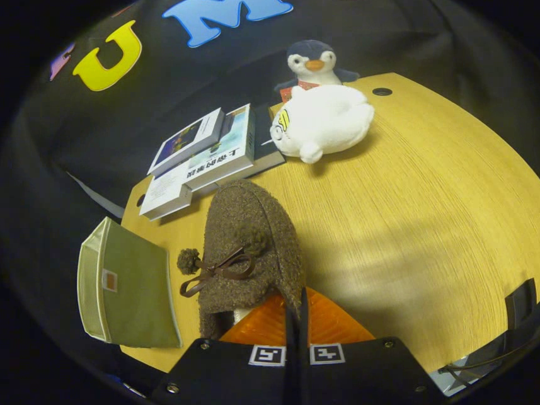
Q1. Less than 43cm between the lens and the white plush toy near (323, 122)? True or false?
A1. True

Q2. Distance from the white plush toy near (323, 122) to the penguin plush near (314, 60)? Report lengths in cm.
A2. Approx. 16.9cm

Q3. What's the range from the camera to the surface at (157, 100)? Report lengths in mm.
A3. Approx. 579mm

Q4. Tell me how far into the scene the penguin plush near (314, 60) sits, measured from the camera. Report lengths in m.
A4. Approx. 0.303m

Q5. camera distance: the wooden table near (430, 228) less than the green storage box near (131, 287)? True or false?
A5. True

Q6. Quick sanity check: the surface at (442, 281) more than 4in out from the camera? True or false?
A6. True

